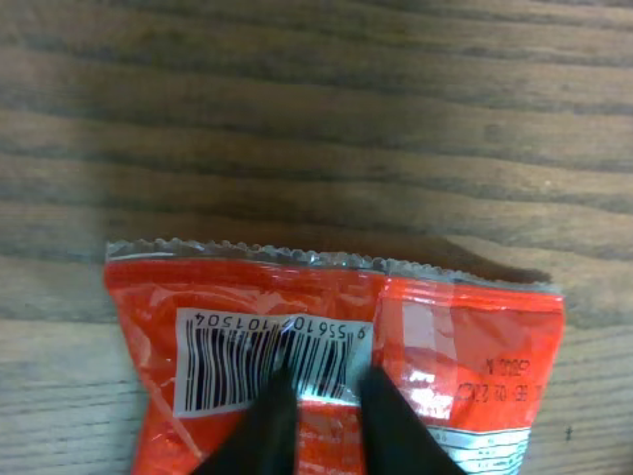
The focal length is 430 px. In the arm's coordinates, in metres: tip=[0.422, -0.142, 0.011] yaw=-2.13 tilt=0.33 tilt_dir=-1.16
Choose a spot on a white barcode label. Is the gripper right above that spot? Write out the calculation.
White barcode label: pixel (236, 347)
Going straight down, the gripper lands at: (319, 389)
Gap right in the image: about -0.018 m
Gap up in the image: about 0.010 m
Image right, in the arm's axes = (cos(yaw), sin(yaw)) = (cos(-2.13), sin(-2.13)) = (-0.531, -0.848)
Image up, in the arm's axes = (-sin(yaw), cos(yaw)) = (0.848, -0.531)
Move = gap right * image right + gap up * image up = -0.018 * (-0.531, -0.848) + 0.010 * (0.848, -0.531) = (0.018, 0.010) m
New position = tip + move = (0.422, -0.142) + (0.018, 0.010) = (0.440, -0.132) m
Length of the move = sqrt(0.018^2 + 0.010^2) = 0.021 m
Lined up (within 0.02 m)? 0.021 >= 0.02, so no
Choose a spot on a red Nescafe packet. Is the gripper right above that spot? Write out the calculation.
Red Nescafe packet: pixel (236, 309)
Going straight down, the gripper lands at: (319, 389)
Gap right in the image: about -0.018 m
Gap up in the image: about 0.019 m
Image right, in the arm's axes = (cos(yaw), sin(yaw)) = (cos(-2.13), sin(-2.13)) = (-0.531, -0.848)
Image up, in the arm's axes = (-sin(yaw), cos(yaw)) = (0.848, -0.531)
Move = gap right * image right + gap up * image up = -0.018 * (-0.531, -0.848) + 0.019 * (0.848, -0.531) = (0.026, 0.005) m
New position = tip + move = (0.422, -0.142) + (0.026, 0.005) = (0.448, -0.137) m
Length of the move = sqrt(0.026^2 + 0.005^2) = 0.026 m
Lined up (within 0.02 m)? 0.026 >= 0.02, so no
